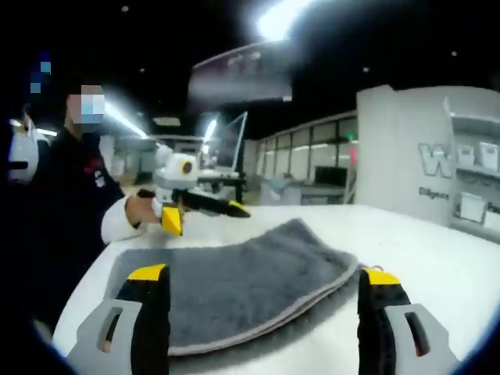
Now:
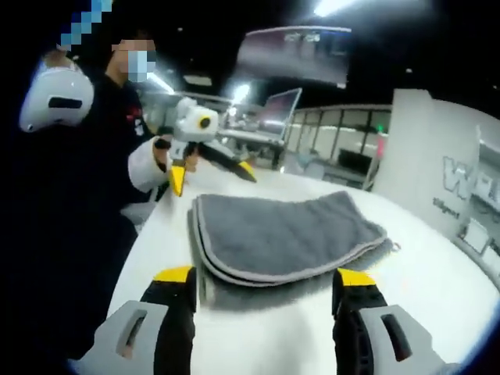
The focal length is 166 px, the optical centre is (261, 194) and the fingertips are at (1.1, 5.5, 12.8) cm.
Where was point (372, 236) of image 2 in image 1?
[333, 273]
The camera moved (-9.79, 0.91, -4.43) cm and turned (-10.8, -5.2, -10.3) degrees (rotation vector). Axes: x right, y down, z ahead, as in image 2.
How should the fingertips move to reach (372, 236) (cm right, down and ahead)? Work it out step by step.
Match in image 1: (333, 273)
Lens distortion: too large to triangulate
Depth ≈ 22.8 cm
Right of the camera ≈ 18.7 cm
Down from the camera ≈ 7.0 cm
Offset = (right, down, depth) − fingertips = (18.7, 7.0, 22.8) − (1.1, 5.5, 12.8) = (17.6, 1.5, 10.0) cm
Between the fingers? no
